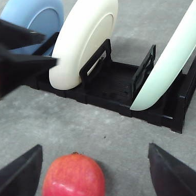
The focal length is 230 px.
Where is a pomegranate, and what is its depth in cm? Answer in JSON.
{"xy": [73, 186], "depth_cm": 25.5}
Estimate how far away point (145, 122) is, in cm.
38.1
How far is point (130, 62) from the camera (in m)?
0.499
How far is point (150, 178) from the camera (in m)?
0.315
